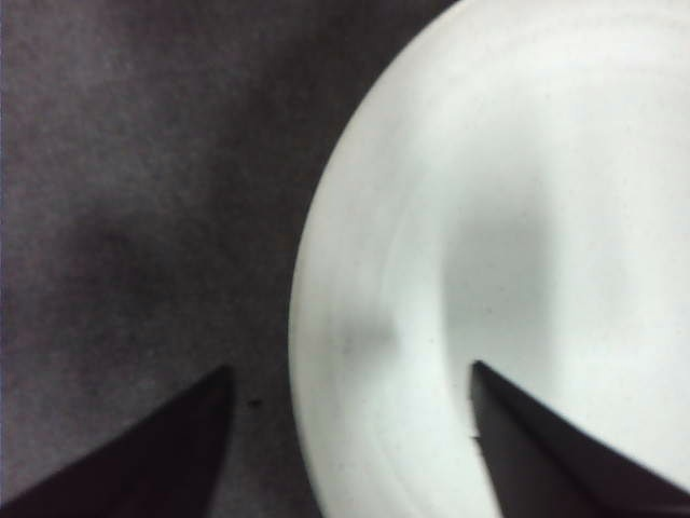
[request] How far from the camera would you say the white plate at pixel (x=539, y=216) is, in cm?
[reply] The camera is 14.7 cm from the white plate at pixel (x=539, y=216).
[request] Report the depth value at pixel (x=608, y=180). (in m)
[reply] Its depth is about 0.148 m.
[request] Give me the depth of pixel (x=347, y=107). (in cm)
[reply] Estimated at 14.4 cm.
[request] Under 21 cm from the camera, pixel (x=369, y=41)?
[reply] yes
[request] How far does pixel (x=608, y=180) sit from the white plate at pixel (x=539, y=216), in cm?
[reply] 2.3 cm
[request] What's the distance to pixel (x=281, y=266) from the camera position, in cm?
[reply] Estimated at 14.3 cm.
